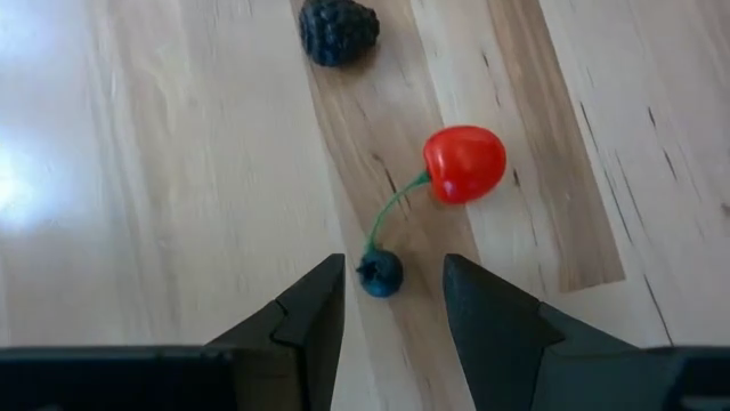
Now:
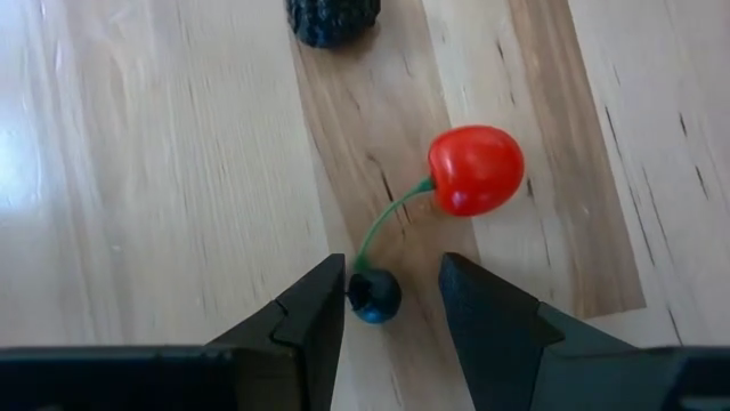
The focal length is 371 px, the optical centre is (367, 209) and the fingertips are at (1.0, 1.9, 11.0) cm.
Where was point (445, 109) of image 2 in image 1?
[439, 112]
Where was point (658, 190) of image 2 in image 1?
[632, 176]
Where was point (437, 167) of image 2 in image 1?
[431, 161]
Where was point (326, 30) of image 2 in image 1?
[334, 51]
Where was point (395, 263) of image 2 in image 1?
[400, 245]
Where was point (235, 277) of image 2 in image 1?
[264, 264]
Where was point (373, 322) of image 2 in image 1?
[379, 296]
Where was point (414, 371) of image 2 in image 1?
[421, 342]
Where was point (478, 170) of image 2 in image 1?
[465, 163]
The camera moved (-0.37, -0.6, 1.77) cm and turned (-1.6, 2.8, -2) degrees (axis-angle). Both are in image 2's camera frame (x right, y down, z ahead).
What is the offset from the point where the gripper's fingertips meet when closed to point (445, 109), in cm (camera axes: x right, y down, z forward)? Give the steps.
Match in image 1: (439, 112)
Lens distortion: small
Without the rotation = (439, 112) rotated by (1.6, -2.8, 2) degrees = (424, 104)
Disparity in x = 424 - 445 = -21 px
Pixels from centre = 424 - 367 = 57 px
Depth = (focal length × move right - pixels from centre × move ahead) / disparity = (371 × (-0.37) - 57 × 1.77) / (-21) = (-137.27 - 100.89) / (-21) = -238.16 / (-21) = 11.3 cm
Right of the camera = (x - centre x) × depth / focal length = (445 - 367) × 11.3 / 371 = 2.4 cm
Down from the camera = (y - centre y) × depth / focal length = (109 - 209) × 11.3 / 371 = -3.0 cm
From the fingertips = (right, down, depth) - fingertips = (2.4, -3.0, 11.3) - (1.0, 1.9, 11.0) = (1.4, -4.9, 0.3) cm
Would closing now pinch that exact spot? no
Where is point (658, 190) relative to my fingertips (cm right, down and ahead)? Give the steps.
Match in image 1: (632, 176)
Lens distortion: small
Without the rotation = (632, 176) rotated by (1.6, -2.8, 2) degrees = (607, 175)
Disparity in x = 607 - 658 = -51 px
Pixels from centre = 607 - 367 = 240 px
Depth = (focal length × move right - pixels from centre × move ahead) / disparity = (371 × (-0.37) - 240 × 1.77) / (-51) = (-137.27 - 424.8) / (-51) = -562.07 / (-51) = 11.0 cm
Right of the camera ≈ 8.8 cm
Down from the camera ≈ -0.6 cm
From the fingertips = (right, down, depth) - fingertips = (8.8, -0.6, 11.0) - (1.0, 1.9, 11.0) = (7.8, -2.5, 0.0) cm
Would closing now pinch that exact spot? no
